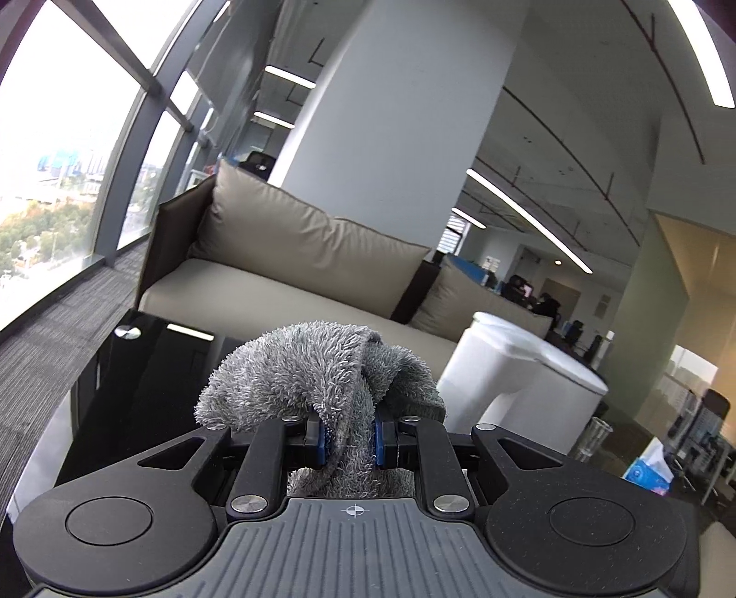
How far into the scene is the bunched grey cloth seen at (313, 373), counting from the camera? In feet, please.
0.4
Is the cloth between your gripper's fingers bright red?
No, the cloth between my gripper's fingers is grey.
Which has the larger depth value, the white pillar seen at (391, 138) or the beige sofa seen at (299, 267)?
white pillar
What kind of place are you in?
An office lounge area
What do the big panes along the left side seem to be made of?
Clear glass
